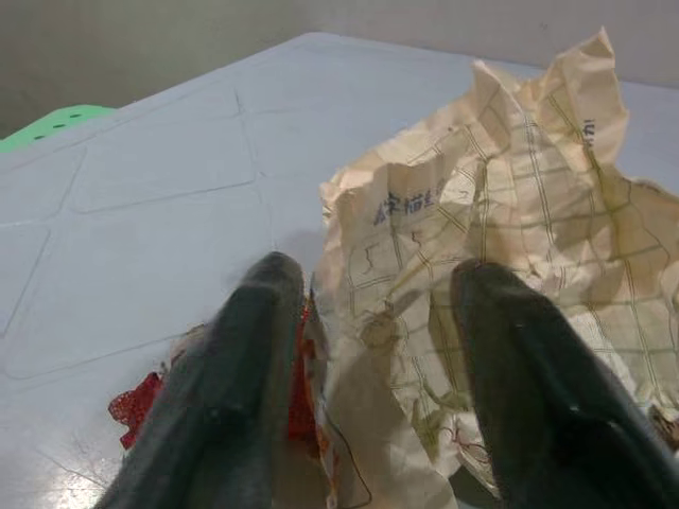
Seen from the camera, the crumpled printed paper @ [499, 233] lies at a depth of 134 mm.
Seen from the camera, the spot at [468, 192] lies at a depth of 135 mm.
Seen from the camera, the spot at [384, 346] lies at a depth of 120 mm.
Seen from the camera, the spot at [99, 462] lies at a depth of 135 mm.
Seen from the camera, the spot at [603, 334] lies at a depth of 127 mm.
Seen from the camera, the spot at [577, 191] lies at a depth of 130 mm.
